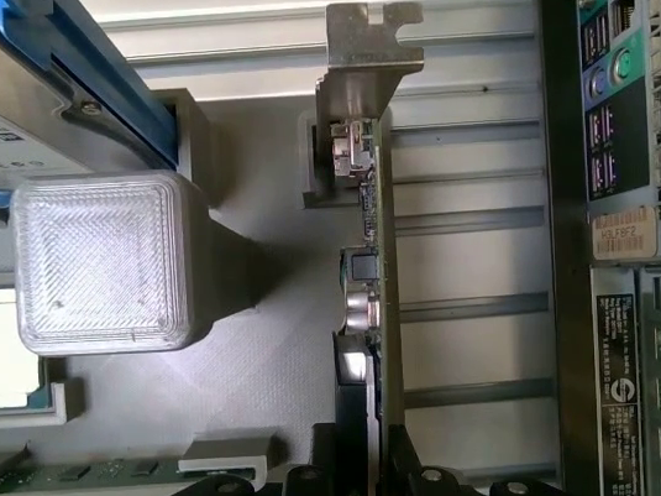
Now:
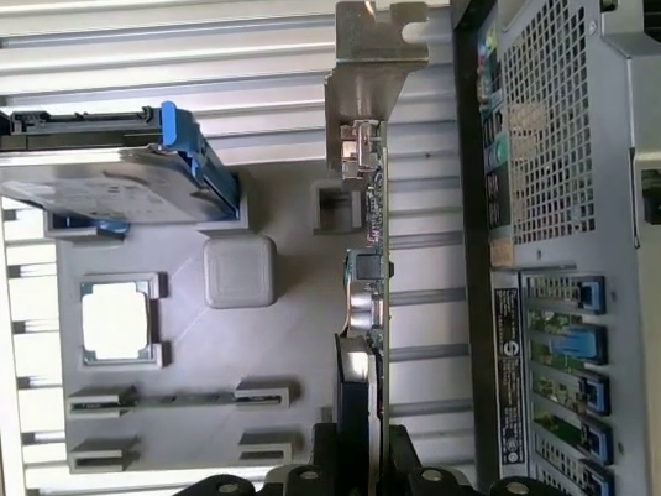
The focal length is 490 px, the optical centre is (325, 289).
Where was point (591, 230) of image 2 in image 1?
out of view
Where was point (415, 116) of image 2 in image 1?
[468, 28]
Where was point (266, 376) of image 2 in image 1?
[234, 431]
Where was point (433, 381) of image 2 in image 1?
[496, 436]
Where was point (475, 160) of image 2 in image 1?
[565, 93]
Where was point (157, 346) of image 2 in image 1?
[58, 387]
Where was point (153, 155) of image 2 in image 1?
out of view
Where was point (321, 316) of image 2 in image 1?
[317, 333]
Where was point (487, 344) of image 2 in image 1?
[584, 381]
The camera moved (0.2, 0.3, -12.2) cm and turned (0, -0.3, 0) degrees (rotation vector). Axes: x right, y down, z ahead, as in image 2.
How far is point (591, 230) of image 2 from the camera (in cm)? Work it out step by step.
In image 1: out of view, so can't triangulate
Estimated depth ≈ 20.1 cm
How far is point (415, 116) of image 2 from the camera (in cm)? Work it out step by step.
In image 1: (468, 28)
Lens distortion: small
With the camera's turn undone = (468, 28) rotated by (0, 0.3, 0) degrees = (471, 28)
Disparity in y = 28 - 116 = -88 px
Pixels from centre = 28 - 289 = -261 px
Depth = (focal length · move down - pixels from centre · move ahead) / disparity = (490 · 0.3 - (-261) · (-12.2)) / (-88) = (147 - 3184.2) / (-88) = -3037.2 / (-88) = 34.5 cm
